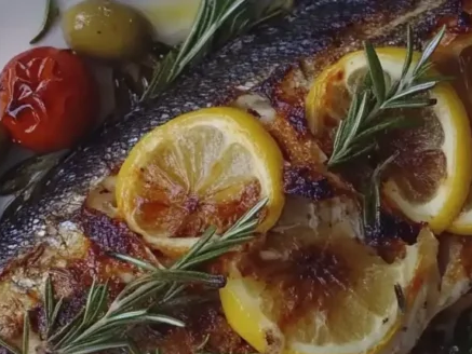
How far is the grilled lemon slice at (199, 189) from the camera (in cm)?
60.1
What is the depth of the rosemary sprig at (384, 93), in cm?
59.7
